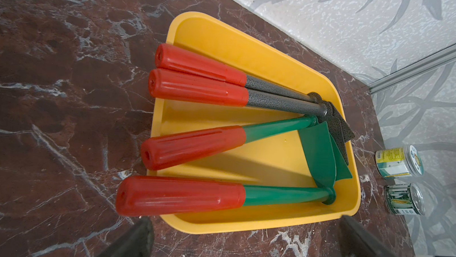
Query: Rotate the picture 90 degrees clockwise: which edge, top or bottom, is the red grip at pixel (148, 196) now closer to?
Result: top
Query: If a grasp were aimed at the exact centre of this view, on which side of the red grip would the gripper close, right or left?
Result: right
